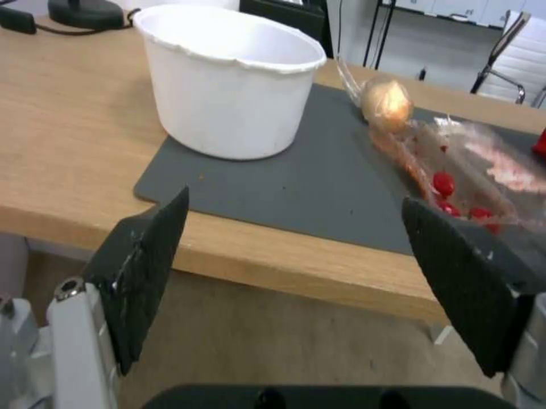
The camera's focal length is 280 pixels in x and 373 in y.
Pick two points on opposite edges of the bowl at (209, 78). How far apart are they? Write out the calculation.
Real span ≈ 18.2 cm
Edges: (148, 62), (305, 105)
Apparent span = √((305 - 148)² + (105 - 62)²) = 163 px
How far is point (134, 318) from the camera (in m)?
0.085
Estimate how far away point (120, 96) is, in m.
0.401
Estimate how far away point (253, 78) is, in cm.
27.5
